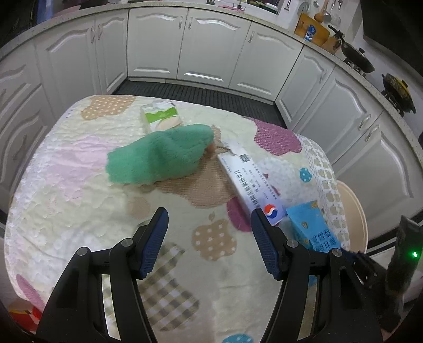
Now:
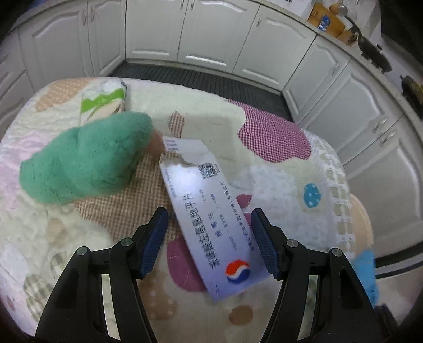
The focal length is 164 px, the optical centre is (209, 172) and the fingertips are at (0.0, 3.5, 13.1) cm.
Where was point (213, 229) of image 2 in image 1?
[253, 188]
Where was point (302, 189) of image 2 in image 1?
[298, 171]
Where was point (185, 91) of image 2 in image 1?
[215, 110]
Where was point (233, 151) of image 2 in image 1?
[253, 149]
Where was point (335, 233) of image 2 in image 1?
[326, 200]
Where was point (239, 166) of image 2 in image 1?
[258, 157]
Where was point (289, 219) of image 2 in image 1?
[292, 189]
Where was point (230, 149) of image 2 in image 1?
[251, 148]
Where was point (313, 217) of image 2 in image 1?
[308, 188]
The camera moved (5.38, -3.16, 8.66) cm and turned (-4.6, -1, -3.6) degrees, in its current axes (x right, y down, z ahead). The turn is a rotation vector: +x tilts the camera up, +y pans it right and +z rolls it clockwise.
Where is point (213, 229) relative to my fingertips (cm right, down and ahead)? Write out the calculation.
In image 1: (253, 188)
Lens distortion: small
With the camera's turn undone = (253, 188) rotated by (4.6, 1, 3.6) degrees = (255, 178)
Shift in y = 178 − 229 = -51 px
Pixels from centre = 178 − 172 = 6 px
Depth = (focal length × move down − pixels from centre × move ahead) ÷ shift = (164 × (-3.16) − 6 × 8.66) ÷ (-51) = (-518.24 − 51.96) ÷ (-51) = -570.2 ÷ (-51) = 11.2 cm
Right of the camera ≈ 0.3 cm
Down from the camera ≈ 4.1 cm
From the fingertips = (right, down, depth) − fingertips = (0.3, 4.1, 11.2) − (0.0, 3.5, 13.1) = (0.3, 0.6, -1.9) cm
Between the fingers? yes
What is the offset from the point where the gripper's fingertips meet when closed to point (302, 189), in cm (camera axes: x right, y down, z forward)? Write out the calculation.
In image 1: (298, 171)
Lens distortion: large, but it mostly cancels out here
With the camera's turn undone = (298, 171) rotated by (4.6, 1, 3.6) degrees = (302, 163)
Shift in y = 163 − 189 = -26 px
Pixels from centre = 163 − 172 = -9 px
Depth = (focal length × move down − pixels from centre × move ahead) ÷ shift = (164 × (-3.16) − (-9) × 8.66) ÷ (-26) = (-518.24 − (-77.94)) ÷ (-26) = -440.3 ÷ (-26) = 16.9 cm
Right of the camera ≈ 11.0 cm
Down from the camera ≈ 2.0 cm
From the fingertips = (right, down, depth) − fingertips = (11.0, 2.0, 16.9) − (0.0, 3.5, 13.1) = (11.0, -1.5, 3.8) cm
Between the fingers? no
